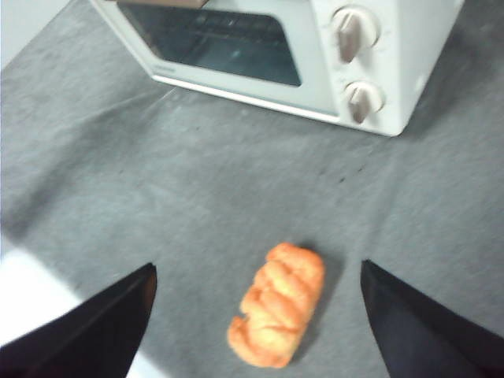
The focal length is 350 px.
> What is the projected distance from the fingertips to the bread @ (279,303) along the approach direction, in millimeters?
~139 mm.
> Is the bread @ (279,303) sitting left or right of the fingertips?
Right.
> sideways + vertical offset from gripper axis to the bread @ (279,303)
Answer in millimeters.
Right by 17 mm, then down by 126 mm.
